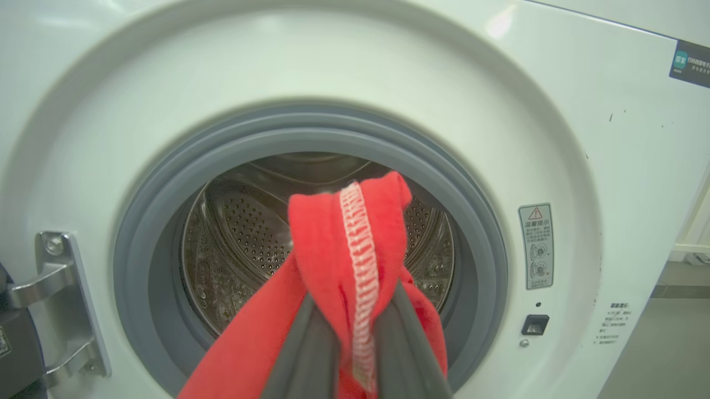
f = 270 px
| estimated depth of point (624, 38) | 6.0 inches |
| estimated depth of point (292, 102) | 6.9 inches |
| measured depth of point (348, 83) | 6.7 inches |
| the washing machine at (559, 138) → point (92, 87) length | 12.4 inches |
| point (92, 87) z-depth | 6.4 inches |
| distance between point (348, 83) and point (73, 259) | 9.6 inches |
